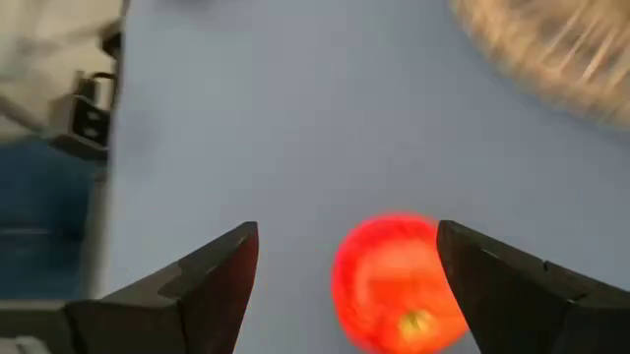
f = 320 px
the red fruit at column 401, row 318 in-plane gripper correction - 1.5 inches to the right, 3.3 inches down.
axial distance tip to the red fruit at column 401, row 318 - 1.9 inches.
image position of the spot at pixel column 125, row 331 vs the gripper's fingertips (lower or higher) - Lower.
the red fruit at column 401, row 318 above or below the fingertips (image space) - Below.
